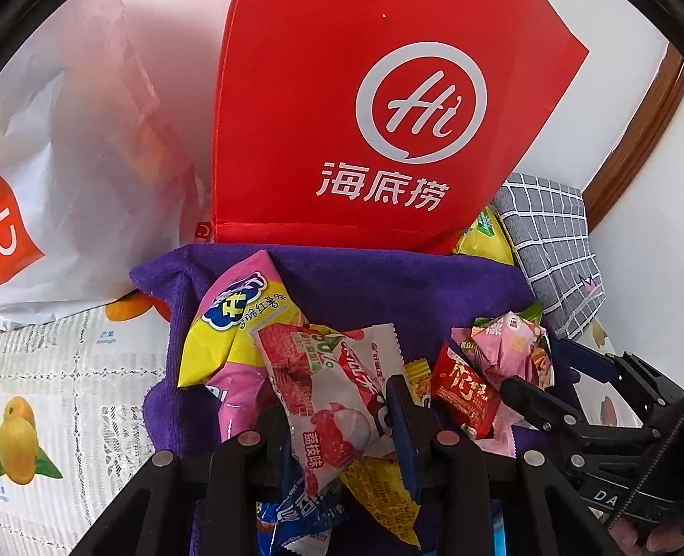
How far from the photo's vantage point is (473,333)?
0.205m

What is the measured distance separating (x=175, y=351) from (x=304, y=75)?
15.6 centimetres

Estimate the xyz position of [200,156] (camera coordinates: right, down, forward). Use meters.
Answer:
(-0.129, -0.115, 0.230)

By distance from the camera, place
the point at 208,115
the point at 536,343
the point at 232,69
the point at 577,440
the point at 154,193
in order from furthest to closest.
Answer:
the point at 208,115 → the point at 536,343 → the point at 154,193 → the point at 232,69 → the point at 577,440

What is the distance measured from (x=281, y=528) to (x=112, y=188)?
0.627ft

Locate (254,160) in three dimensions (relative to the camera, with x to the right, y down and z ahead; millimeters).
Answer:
(-49, -68, 152)

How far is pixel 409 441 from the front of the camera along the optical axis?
0.074 metres

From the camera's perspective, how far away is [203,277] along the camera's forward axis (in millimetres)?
171

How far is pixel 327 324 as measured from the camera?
21.3 cm

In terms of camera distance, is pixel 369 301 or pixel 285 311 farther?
pixel 369 301

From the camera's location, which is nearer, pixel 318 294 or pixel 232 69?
pixel 232 69

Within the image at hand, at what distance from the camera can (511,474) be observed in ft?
0.190

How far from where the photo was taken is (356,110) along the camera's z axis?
0.140 metres

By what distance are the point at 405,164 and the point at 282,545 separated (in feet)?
0.768

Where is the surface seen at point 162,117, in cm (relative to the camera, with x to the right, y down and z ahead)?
(-11.7, -10.9, 14.4)

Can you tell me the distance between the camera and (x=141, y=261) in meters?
0.160

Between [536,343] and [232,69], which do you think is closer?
[232,69]

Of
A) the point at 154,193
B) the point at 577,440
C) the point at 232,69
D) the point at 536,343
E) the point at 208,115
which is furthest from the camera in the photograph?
the point at 208,115

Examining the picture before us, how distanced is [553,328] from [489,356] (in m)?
0.140

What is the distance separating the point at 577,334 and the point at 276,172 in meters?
0.369

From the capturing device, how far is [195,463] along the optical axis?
65 mm

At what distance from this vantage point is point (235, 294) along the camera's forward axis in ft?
0.443

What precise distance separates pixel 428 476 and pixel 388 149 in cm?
16.8
